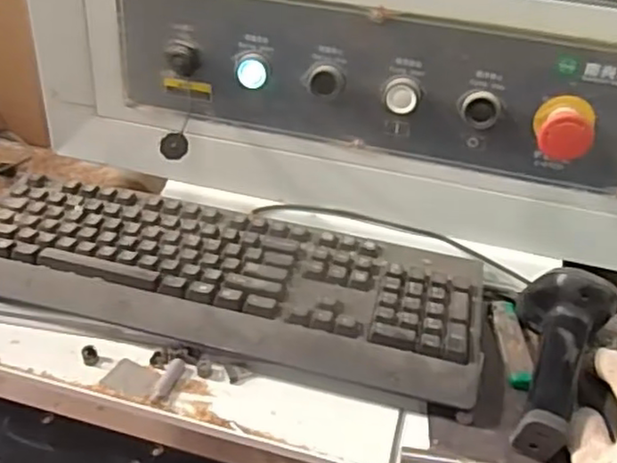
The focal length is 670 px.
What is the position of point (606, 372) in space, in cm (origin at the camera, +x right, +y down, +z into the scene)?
(20.6, 9.8, 47.0)

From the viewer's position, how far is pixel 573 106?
53.2 centimetres

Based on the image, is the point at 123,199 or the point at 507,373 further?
the point at 123,199

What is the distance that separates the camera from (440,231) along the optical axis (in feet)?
2.030

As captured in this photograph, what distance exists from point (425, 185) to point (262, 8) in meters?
0.209

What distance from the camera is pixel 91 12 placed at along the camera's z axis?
588mm

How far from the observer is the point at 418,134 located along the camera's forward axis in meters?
0.582

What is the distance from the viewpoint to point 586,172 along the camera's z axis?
1.852 ft

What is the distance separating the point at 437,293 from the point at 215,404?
0.202 meters

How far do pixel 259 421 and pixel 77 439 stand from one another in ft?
1.031

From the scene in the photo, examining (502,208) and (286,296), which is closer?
(286,296)

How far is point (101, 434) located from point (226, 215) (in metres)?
0.284

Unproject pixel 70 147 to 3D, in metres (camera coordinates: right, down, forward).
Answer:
(-0.241, -0.085, 0.673)

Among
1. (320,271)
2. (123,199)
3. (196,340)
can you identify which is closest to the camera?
(196,340)

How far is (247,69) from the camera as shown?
1.895 feet

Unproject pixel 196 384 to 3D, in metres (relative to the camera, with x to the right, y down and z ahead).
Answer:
(-0.085, 0.115, 0.503)

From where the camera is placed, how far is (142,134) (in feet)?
2.133

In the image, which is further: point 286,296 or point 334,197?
point 334,197

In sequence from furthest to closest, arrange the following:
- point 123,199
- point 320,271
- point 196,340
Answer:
point 123,199 > point 320,271 > point 196,340

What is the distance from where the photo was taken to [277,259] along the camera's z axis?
58.0 cm

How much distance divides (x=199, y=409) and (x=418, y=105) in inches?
11.74

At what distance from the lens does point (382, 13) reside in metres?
0.532

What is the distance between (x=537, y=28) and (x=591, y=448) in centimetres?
30.2
